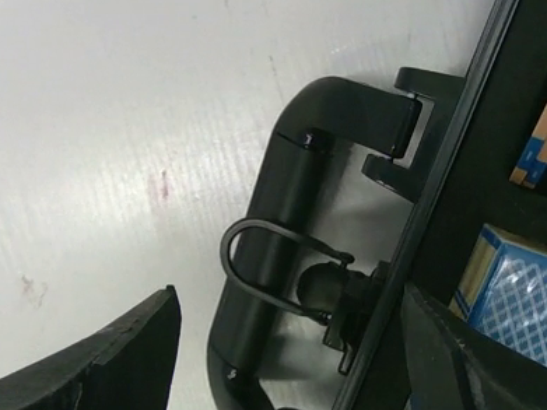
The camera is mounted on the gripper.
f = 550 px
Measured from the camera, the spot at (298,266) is 201mm away.
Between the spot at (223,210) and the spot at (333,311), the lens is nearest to the spot at (333,311).
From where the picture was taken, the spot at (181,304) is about 233mm away.
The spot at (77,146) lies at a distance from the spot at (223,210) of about 68mm.
